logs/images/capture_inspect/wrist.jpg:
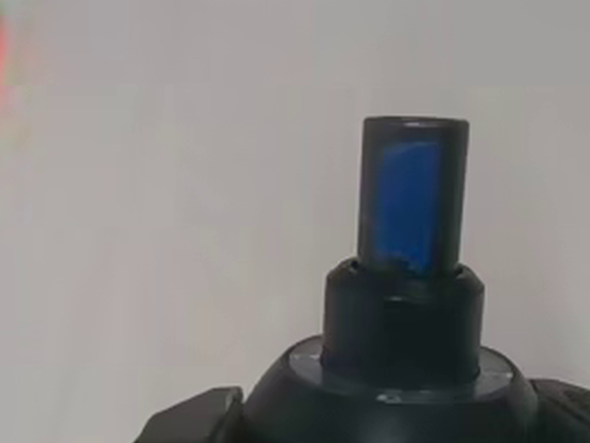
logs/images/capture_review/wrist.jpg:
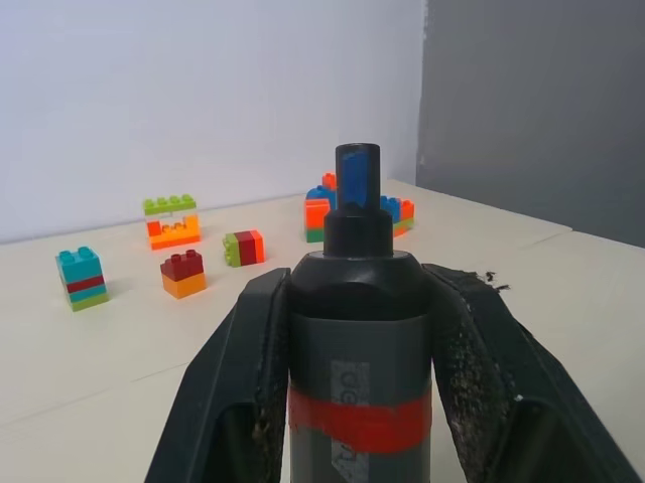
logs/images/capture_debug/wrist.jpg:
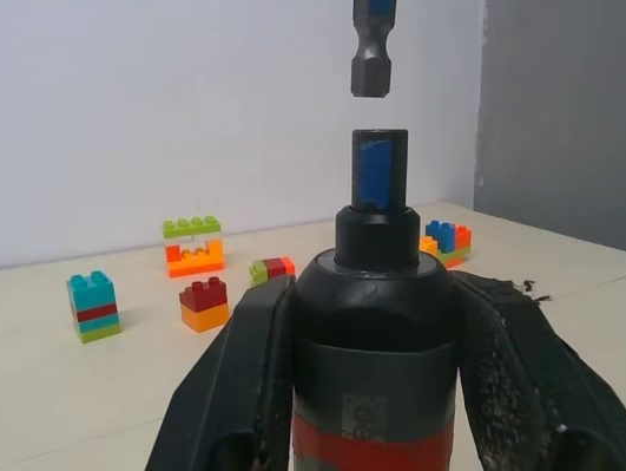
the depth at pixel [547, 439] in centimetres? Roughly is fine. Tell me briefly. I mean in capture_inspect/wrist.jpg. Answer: Pixel [547, 439] lies at roughly 9 cm from the camera.
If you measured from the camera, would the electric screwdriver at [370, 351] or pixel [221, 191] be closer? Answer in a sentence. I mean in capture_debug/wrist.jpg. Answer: The nearer to the camera, of the electric screwdriver at [370, 351] and pixel [221, 191], is the electric screwdriver at [370, 351].
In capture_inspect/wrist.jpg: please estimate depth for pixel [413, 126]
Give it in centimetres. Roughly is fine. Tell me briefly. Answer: Measured from the camera, pixel [413, 126] is 8 cm away.
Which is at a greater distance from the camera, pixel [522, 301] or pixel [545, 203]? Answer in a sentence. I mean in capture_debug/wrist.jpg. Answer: Ranking pixel [522, 301] and pixel [545, 203] by depth, the farther comes out as pixel [545, 203].
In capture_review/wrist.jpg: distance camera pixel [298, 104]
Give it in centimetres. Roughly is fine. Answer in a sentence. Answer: From where the picture was taken, pixel [298, 104] is about 68 cm away.
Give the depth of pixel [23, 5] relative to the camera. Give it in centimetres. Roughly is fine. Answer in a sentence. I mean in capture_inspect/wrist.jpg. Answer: From where the picture was taken, pixel [23, 5] is about 50 cm away.
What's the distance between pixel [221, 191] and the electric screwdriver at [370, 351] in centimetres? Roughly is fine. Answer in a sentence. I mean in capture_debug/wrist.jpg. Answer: The actual distance between pixel [221, 191] and the electric screwdriver at [370, 351] is close to 59 cm.
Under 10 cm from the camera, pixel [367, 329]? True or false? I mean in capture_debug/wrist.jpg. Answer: True
